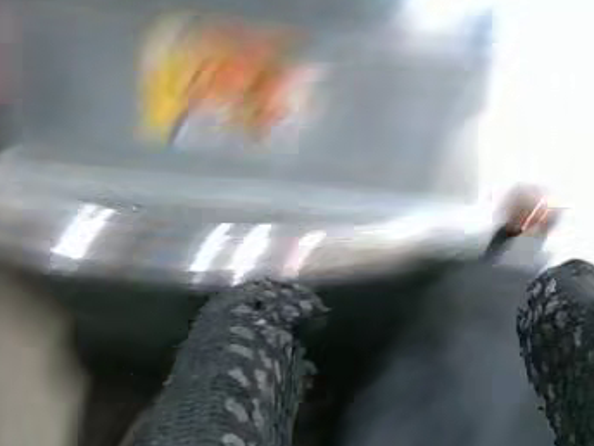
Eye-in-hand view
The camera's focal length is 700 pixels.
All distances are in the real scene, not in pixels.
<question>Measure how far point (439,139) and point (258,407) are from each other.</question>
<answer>Roughly 36.4 centimeters in a straight line.</answer>
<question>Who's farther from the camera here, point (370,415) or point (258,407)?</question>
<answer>Looks like point (370,415).</answer>
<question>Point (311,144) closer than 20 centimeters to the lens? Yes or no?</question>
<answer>no</answer>
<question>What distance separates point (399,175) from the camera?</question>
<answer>Maybe 42.5 centimeters.</answer>
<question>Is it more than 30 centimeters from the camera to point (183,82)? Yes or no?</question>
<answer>yes</answer>
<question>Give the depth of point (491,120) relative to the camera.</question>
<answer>The depth is 41.1 centimeters.</answer>
